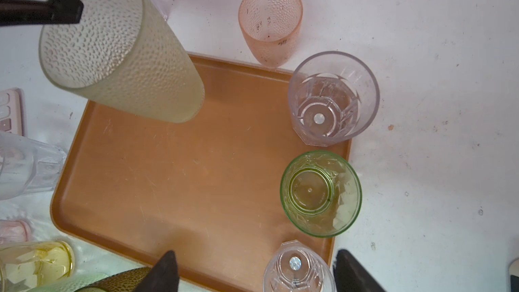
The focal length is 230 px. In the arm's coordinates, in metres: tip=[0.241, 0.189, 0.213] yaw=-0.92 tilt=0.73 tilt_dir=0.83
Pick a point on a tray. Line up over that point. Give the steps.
Tray: pixel (162, 186)
Going straight down, the gripper lands at: (274, 216)
Gap right in the image ≈ -0.152 m
Gap up in the image ≈ 0.035 m
Image right, in the arm's axes = (cos(yaw), sin(yaw)) = (cos(-0.92), sin(-0.92)) = (0.606, -0.796)
Image up, in the arm's axes = (-sin(yaw), cos(yaw)) = (0.796, 0.606)
Move = gap right · image right + gap up · image up = -0.152 · (0.606, -0.796) + 0.035 · (0.796, 0.606) = (-0.064, 0.142) m
Target = tip + move = (0.241, 0.189) + (-0.064, 0.142) = (0.177, 0.331) m
Length of the move = √((-0.064)² + 0.142²) = 0.156 m
Lined up to begin with (within 0.02 m)? 0.156 ≥ 0.02, so no
